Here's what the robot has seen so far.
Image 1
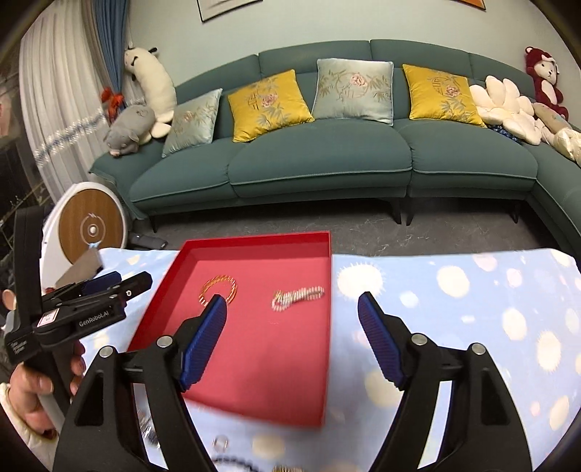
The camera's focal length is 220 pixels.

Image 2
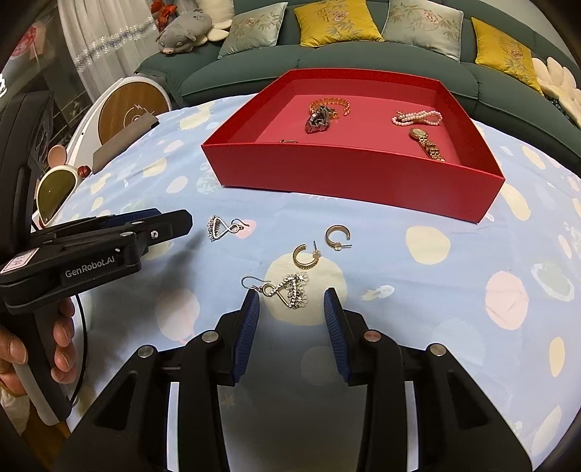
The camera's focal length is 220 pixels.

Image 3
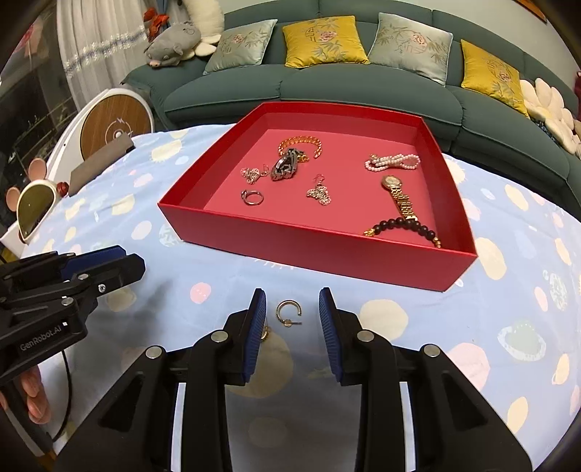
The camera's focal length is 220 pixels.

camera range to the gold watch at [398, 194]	20.7 cm
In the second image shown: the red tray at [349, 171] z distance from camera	14.6 cm
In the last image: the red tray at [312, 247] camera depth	14.3 cm
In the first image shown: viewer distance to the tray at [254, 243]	33.1 cm
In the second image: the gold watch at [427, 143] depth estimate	18.6 cm
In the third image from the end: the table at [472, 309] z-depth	20.1 cm
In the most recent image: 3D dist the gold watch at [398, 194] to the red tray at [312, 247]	12.5 cm
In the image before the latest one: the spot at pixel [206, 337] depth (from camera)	7.3 cm
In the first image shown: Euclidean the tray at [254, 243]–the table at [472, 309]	32.2 cm
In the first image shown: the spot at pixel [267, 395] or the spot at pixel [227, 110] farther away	the spot at pixel [227, 110]
